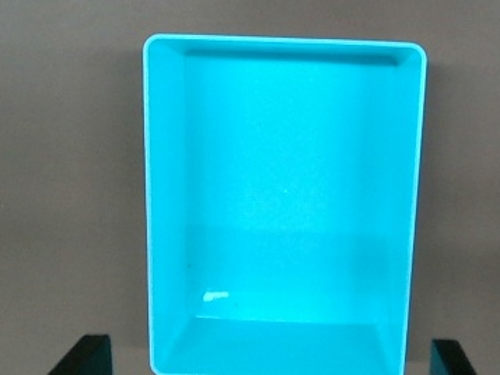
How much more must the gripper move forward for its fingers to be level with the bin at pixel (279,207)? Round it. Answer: 42 centimetres
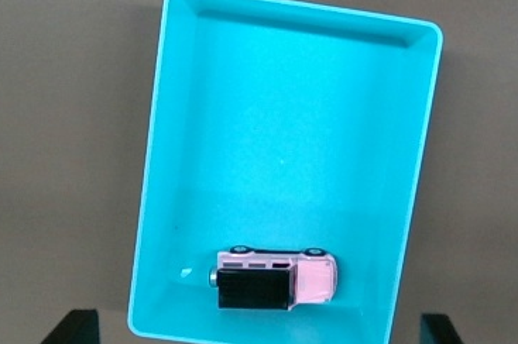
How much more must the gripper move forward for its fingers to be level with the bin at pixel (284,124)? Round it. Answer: 42 centimetres
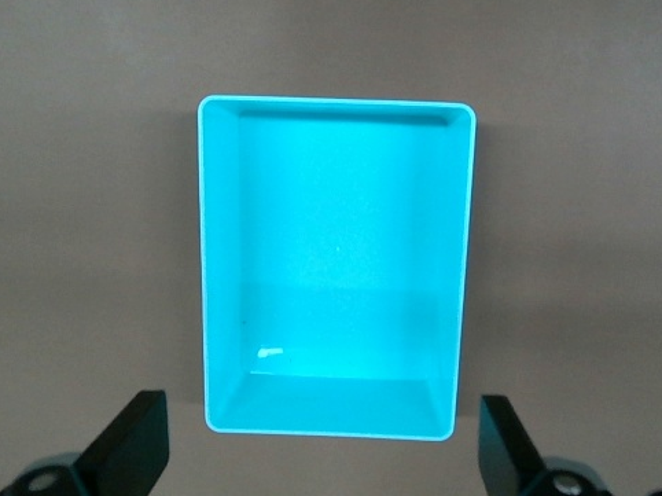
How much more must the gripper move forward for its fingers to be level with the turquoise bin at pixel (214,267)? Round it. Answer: 34 centimetres
